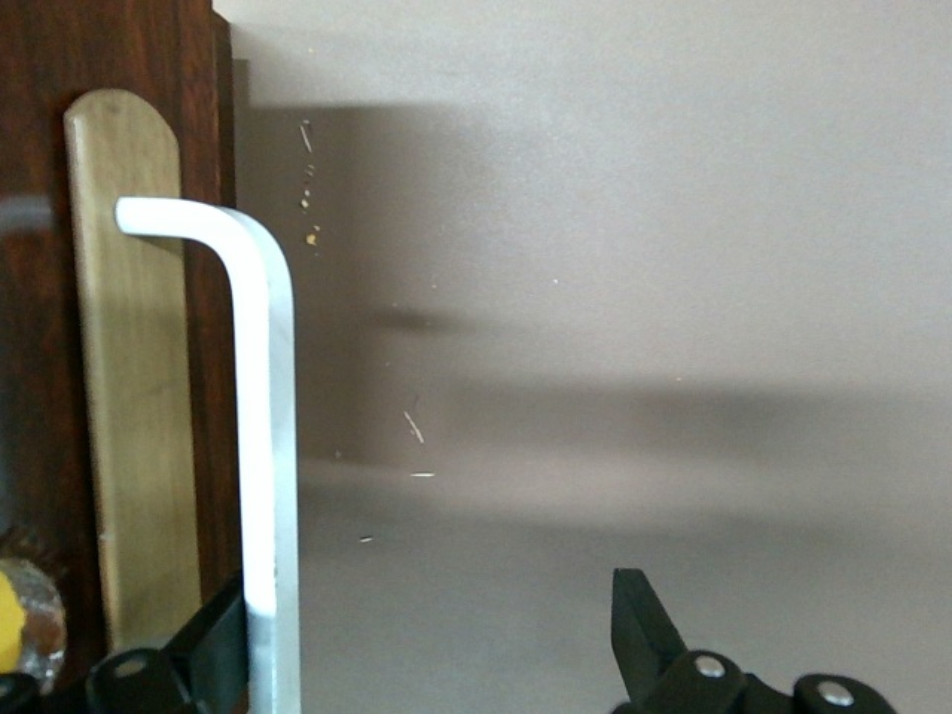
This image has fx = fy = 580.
Operator: Is the white handle at (x=253, y=259) left or right of the robot hand?
Robot: The white handle at (x=253, y=259)? left.
Operator: In camera terms, does the TCP go up or down to point at the white handle at (x=253, y=259)?
Robot: Shift up.
